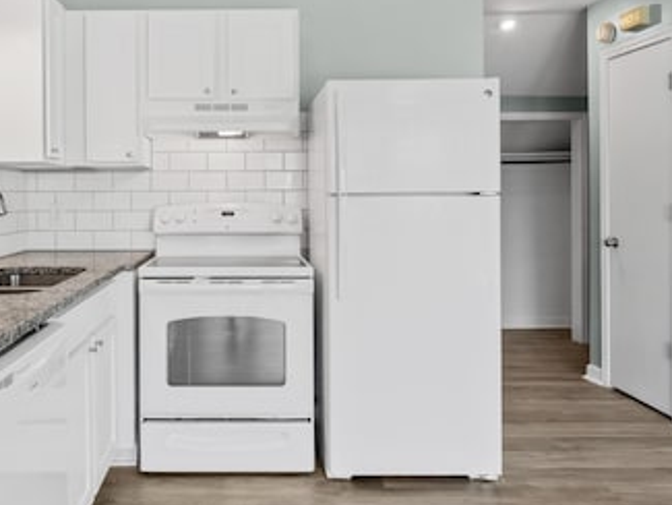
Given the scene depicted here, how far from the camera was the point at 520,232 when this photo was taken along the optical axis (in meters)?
5.97

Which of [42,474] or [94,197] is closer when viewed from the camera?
[42,474]

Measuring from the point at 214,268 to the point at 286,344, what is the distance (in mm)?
457

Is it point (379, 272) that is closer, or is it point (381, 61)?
point (379, 272)

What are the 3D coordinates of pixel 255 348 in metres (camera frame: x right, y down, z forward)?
(-0.36, 0.41, 2.84)

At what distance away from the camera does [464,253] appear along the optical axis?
2864 millimetres

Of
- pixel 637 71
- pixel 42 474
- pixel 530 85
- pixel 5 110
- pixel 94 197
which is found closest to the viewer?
pixel 42 474

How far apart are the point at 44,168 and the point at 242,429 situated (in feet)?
5.48

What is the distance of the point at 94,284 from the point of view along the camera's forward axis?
2150 millimetres

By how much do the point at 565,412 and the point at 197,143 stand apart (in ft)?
8.31

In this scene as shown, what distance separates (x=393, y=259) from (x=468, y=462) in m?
0.91

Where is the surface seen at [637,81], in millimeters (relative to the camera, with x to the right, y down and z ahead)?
(1715, -1003, 4007)

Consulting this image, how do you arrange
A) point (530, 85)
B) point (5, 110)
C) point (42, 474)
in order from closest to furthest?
point (42, 474), point (5, 110), point (530, 85)

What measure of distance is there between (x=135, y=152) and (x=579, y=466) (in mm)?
2515

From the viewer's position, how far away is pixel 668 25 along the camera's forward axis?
3735 millimetres

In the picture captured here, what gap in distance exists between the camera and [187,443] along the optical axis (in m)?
2.82

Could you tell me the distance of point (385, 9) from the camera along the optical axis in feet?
11.7

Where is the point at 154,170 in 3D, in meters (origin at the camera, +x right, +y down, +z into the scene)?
(-0.99, -0.44, 3.39)

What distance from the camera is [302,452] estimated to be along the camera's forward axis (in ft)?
9.52

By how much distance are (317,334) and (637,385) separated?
2.11m

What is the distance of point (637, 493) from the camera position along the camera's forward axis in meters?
2.95

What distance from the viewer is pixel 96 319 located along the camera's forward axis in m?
2.26

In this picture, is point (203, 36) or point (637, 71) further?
point (637, 71)
